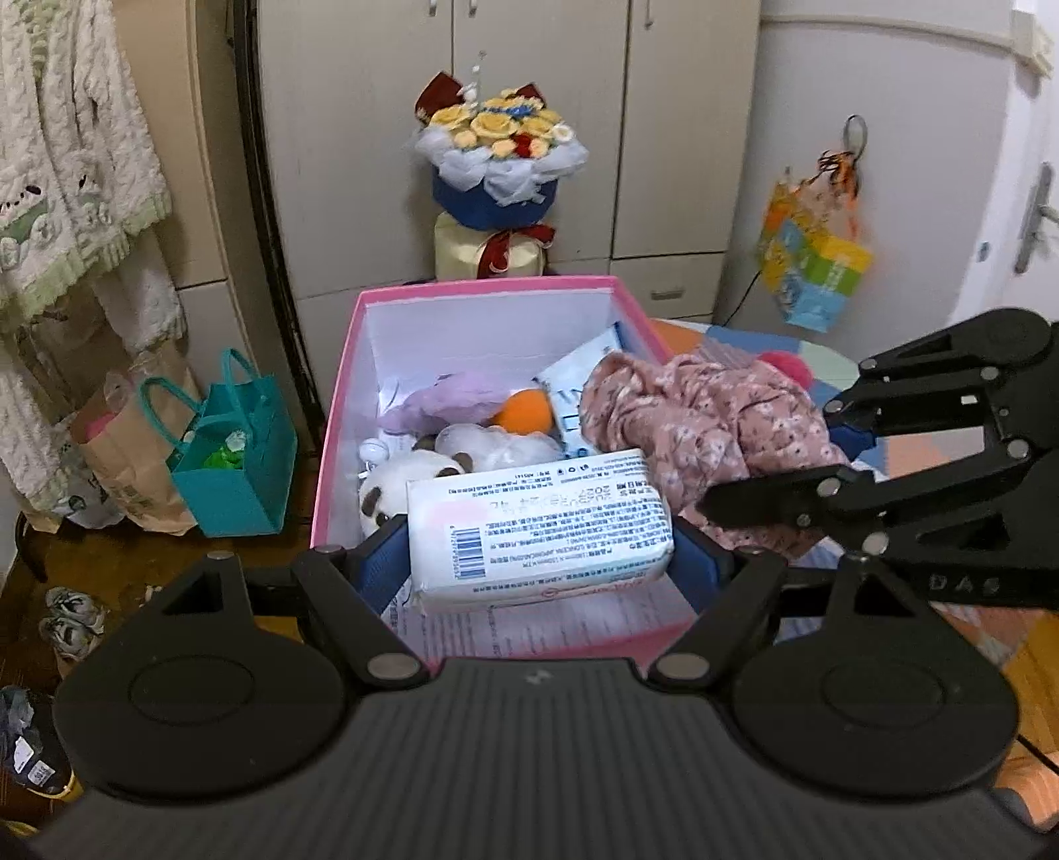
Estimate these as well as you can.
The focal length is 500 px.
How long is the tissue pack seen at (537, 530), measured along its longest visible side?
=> 7.3 cm
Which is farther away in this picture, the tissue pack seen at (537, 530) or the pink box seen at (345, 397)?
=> The pink box
